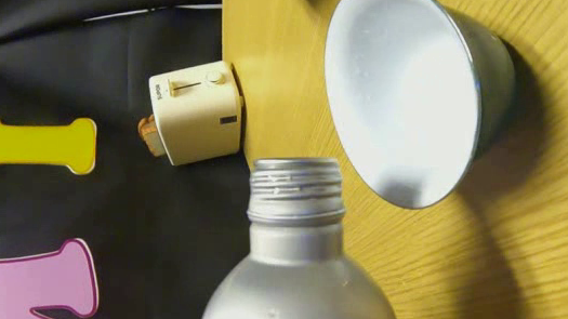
From where this photo was taken, how far away is the spot at (51, 57)? Reply in plain English.
Estimated at 64.0 cm.

From where this photo was taken, how far away is the spot at (351, 297)? Reply in plain English.
Estimated at 8.3 cm.

From where this photo was taken, how far away is the spot at (349, 12)? Reply in plain English.
Estimated at 12.7 cm.

From where this photo was taken, how far away is the spot at (473, 306)? Reply in plain English.
Estimated at 14.9 cm.

From where this photo was taken, how far away is the spot at (542, 50)? Reply in plain English.
Estimated at 9.1 cm.

